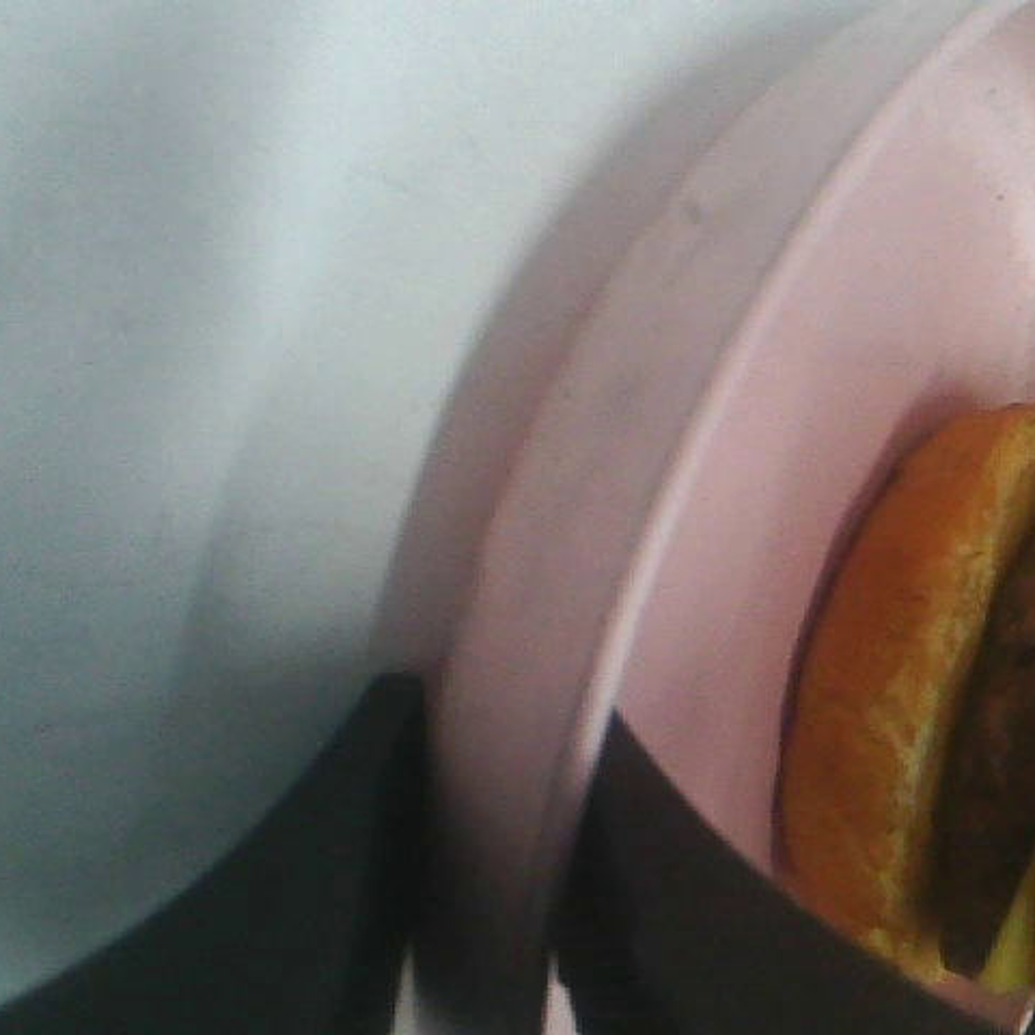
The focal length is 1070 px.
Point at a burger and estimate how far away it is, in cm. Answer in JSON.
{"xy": [980, 781], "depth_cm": 15.3}
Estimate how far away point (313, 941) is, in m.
0.069
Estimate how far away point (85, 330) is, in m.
0.088
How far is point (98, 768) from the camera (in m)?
0.097
